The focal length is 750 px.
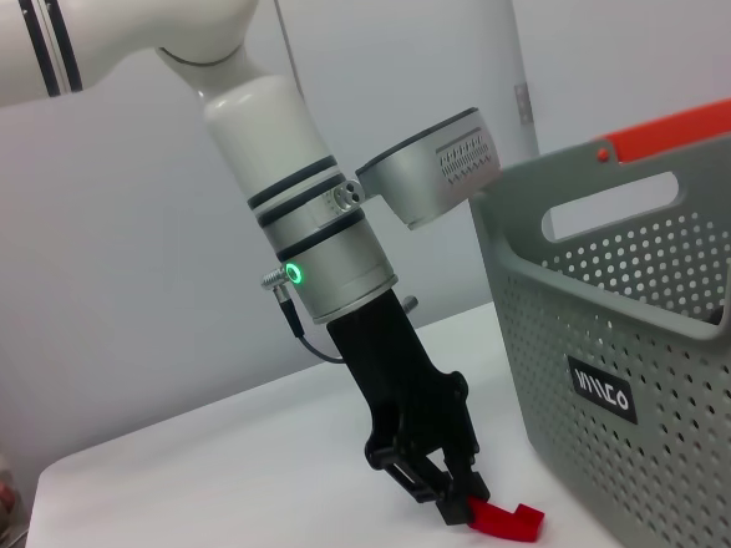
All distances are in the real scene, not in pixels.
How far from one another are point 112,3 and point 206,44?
5.5cm

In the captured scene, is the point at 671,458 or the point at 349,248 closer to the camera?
the point at 671,458

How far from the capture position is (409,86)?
0.849 metres

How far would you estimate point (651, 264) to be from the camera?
57.6 centimetres

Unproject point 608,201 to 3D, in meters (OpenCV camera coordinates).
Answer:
(0.276, -0.083, 0.863)

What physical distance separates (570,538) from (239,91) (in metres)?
0.332

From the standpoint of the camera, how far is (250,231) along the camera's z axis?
0.841 m

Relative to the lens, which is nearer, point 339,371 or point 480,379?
point 480,379

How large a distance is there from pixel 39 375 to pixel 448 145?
22.48 inches

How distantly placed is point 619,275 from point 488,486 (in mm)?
187

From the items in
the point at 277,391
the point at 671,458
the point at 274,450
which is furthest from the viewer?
the point at 277,391

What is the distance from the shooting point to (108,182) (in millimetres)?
794

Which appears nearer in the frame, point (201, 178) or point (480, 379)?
point (480, 379)

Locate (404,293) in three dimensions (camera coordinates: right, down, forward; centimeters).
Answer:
(4.6, 2.3, 90.3)

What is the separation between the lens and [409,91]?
2.788 ft

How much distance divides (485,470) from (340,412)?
0.636ft

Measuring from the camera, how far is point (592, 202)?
0.873 meters

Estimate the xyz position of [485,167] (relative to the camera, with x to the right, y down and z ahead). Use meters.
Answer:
(0.075, -0.066, 0.471)

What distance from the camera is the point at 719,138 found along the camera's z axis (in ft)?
1.844

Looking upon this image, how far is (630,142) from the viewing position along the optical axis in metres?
0.558

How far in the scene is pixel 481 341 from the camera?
30.73 inches

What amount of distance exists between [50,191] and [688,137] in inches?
23.79

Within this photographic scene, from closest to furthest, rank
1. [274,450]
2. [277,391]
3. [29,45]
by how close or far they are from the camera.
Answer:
[29,45]
[274,450]
[277,391]
